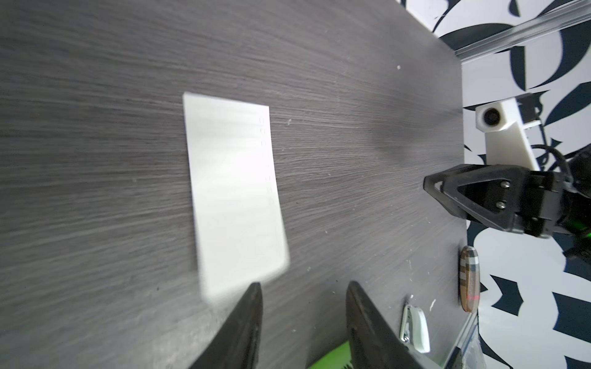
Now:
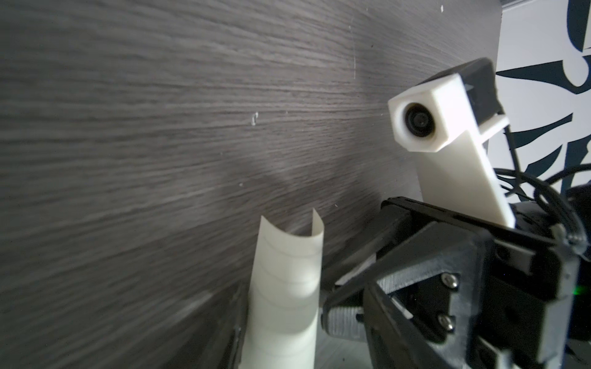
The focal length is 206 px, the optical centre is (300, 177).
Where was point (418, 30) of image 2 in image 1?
[380, 81]
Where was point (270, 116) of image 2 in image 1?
[295, 121]
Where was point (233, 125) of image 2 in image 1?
[280, 123]
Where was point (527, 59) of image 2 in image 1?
[487, 98]
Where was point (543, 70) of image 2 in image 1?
hidden
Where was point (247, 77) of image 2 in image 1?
[286, 104]
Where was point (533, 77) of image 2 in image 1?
hidden
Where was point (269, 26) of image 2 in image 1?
[296, 83]
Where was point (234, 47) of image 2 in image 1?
[282, 91]
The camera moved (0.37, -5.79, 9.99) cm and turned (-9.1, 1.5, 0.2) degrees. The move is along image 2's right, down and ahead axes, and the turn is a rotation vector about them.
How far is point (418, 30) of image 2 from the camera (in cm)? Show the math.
Same point in image 1: (380, 81)
Lens distortion: small, but non-square pixels can throw off triangulation
Estimated depth ≈ 19.0 cm
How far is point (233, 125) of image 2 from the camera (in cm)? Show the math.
Same point in image 1: (280, 123)
Lens distortion: small
Corrected for the turn = (280, 123) rotated by (9.1, -1.5, -0.2) degrees = (273, 86)
Parallax in x = 273 - 233 = 40 px
Pixels from centre = 273 - 300 = -27 px
Depth = (focal length * move right - pixels from centre * move ahead) / parallax = (206 * 0.37 - (-27) * 9.99) / 40 = (76.22 - (-269.73)) / 40 = 345.95 / 40 = 8.6 cm
